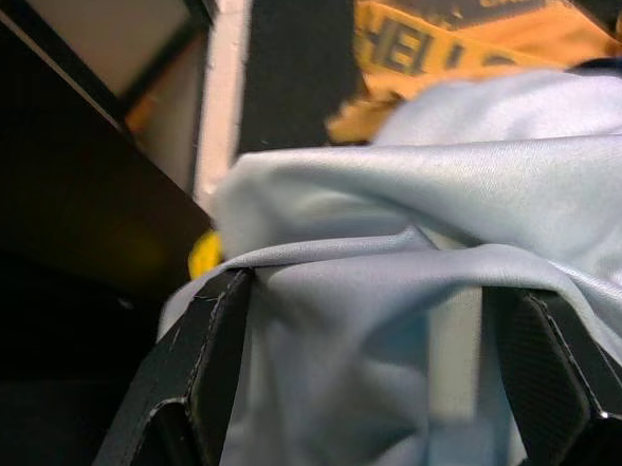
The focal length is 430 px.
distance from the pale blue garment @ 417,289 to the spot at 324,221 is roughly 0.028 meters
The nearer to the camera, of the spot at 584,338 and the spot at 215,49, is the spot at 584,338.
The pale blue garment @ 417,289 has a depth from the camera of 0.091 meters.
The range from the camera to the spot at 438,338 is 0.096 meters.
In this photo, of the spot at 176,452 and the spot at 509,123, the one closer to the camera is the spot at 176,452.
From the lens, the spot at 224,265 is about 0.111 meters away.
